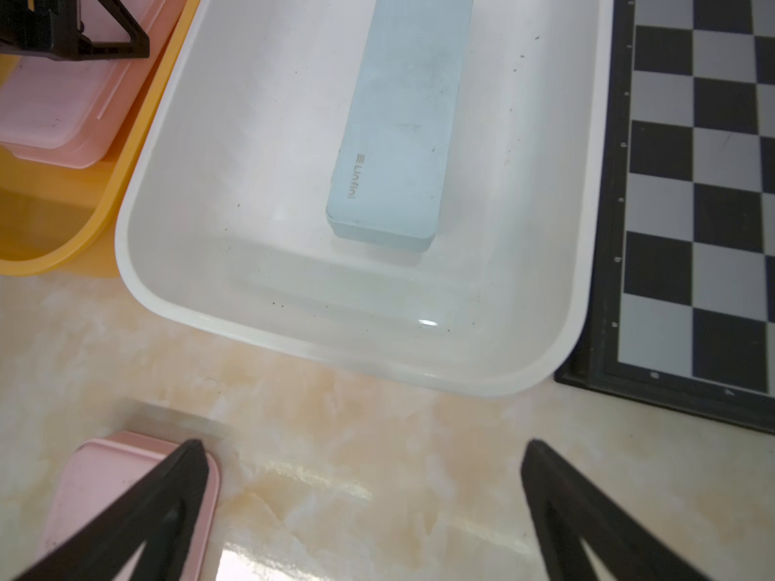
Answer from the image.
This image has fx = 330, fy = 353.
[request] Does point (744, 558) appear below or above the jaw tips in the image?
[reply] Below.
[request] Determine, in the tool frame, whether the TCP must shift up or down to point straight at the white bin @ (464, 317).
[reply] Down.
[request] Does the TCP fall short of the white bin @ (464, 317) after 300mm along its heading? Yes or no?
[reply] No.
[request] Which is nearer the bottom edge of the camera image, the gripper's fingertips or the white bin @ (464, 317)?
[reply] The gripper's fingertips.
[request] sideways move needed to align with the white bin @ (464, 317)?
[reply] Right by 6.6cm.
